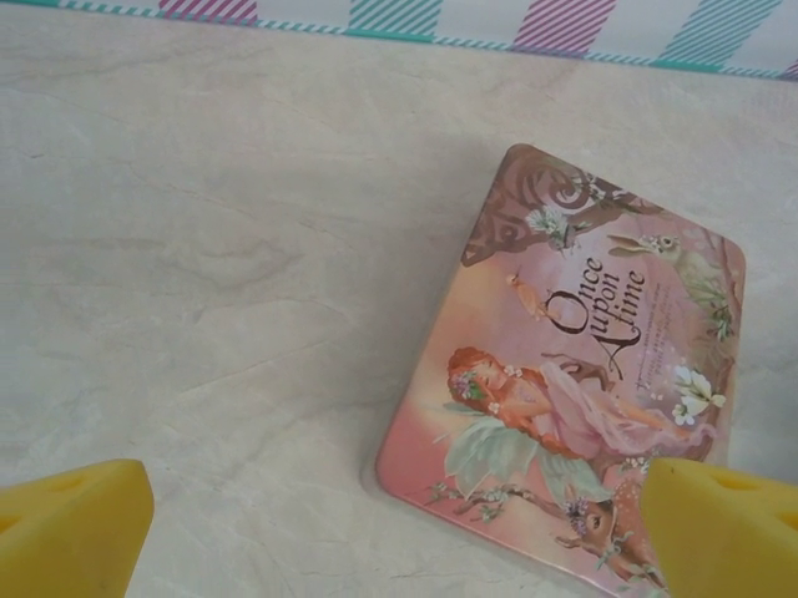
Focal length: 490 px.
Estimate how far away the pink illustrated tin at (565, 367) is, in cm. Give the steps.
Actual size ≈ 17.7 cm
Edges: (440, 314), (727, 437)
Apparent size = sqrt((727 - 440)^2 + (437 - 314)^2) = 312 px
Depth = focal length * actual size / apparent size = 490 * 17.7 / 312 = 27.8 cm
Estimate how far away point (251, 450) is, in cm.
30.7
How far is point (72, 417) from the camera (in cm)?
29.6
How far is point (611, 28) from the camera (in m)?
0.506
